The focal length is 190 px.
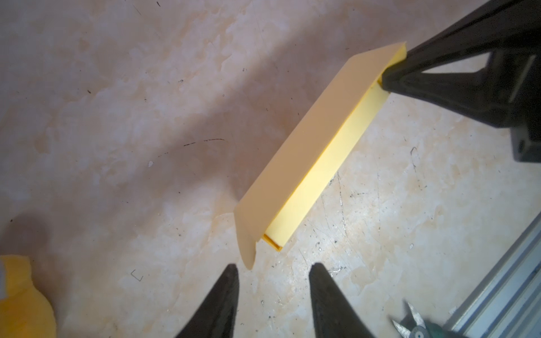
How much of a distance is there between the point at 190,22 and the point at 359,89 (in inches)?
9.04

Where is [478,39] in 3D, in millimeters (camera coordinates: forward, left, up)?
(103, -110, 65)

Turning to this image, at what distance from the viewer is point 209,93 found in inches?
9.28

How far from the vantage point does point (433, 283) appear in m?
0.26

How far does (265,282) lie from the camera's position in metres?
0.23

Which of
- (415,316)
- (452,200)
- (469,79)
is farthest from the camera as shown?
(452,200)

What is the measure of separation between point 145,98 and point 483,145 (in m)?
0.48

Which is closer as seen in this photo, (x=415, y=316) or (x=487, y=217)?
(x=415, y=316)

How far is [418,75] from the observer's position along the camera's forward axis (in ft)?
0.47

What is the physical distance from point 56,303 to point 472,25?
0.41 m

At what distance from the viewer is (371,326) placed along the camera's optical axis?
0.798 ft

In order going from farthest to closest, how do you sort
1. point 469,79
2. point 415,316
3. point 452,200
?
point 452,200, point 415,316, point 469,79

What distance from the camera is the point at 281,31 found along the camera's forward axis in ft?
0.84

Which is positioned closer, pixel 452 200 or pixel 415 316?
pixel 415 316

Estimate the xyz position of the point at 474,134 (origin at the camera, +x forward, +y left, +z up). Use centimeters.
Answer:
(28.9, -30.3, 4.6)

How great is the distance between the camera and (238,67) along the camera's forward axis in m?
0.24

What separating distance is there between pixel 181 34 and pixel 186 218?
21.1cm

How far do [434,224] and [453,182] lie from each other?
0.219ft

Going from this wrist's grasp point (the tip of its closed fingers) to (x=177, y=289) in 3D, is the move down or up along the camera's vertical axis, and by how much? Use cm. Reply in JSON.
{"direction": "down", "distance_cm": 7.8}

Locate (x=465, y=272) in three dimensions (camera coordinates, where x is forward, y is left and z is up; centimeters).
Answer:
(26.9, -27.0, -14.0)

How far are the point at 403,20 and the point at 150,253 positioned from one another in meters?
0.45

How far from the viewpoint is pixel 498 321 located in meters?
0.27

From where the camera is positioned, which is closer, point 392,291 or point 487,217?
point 392,291

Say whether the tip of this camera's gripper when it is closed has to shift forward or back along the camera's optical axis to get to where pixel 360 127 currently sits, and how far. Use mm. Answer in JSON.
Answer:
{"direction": "forward", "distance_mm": 58}

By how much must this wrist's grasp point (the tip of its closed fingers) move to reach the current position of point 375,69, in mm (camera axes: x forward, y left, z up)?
(40, -71, 115)

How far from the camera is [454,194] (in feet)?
0.91

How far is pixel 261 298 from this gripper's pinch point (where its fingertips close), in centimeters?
16.3
